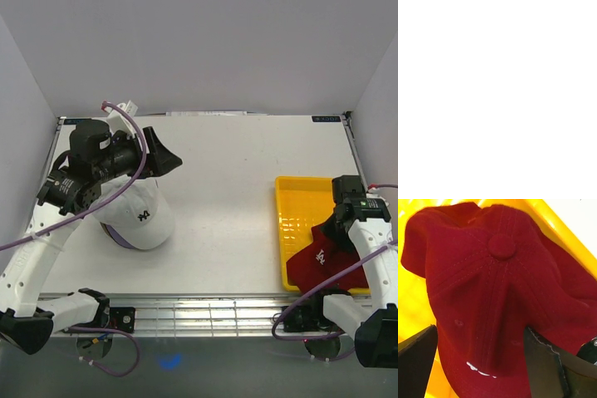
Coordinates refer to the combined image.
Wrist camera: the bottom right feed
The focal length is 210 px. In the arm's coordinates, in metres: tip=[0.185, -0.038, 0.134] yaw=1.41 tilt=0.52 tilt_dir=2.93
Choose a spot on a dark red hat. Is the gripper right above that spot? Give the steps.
Dark red hat: pixel (493, 300)
Going straight down, the gripper lands at: (479, 329)
Error right in the picture ≈ 0.010 m
Error up in the picture ≈ 0.025 m
Picture right, in the arm's axes = (cos(yaw), sin(yaw)) = (cos(1.41), sin(1.41)) = (0.160, 0.987)
Picture up, in the arm's axes = (-sin(yaw), cos(yaw)) = (-0.987, 0.160)
Move = error right * picture right + error up * picture up = 0.010 * (0.160, 0.987) + 0.025 * (-0.987, 0.160) = (-0.023, 0.014) m
Target = tip + move = (0.185, -0.038) + (-0.023, 0.014) = (0.162, -0.024) m
Length of the move = sqrt((-0.023)^2 + 0.014^2) = 0.027 m
Lined up (within 0.02 m)? 0.027 >= 0.02, so no
